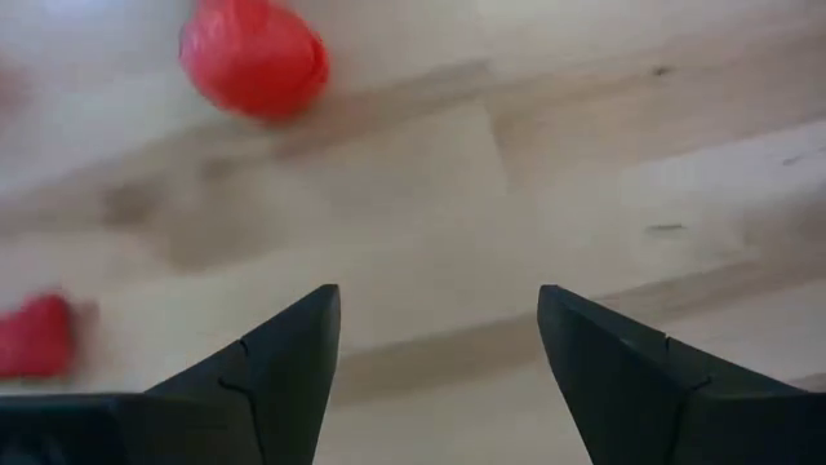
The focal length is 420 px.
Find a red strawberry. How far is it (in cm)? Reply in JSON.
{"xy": [35, 328], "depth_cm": 15.6}
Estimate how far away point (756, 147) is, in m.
0.155
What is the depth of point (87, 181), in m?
0.175
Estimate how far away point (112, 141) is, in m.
0.175
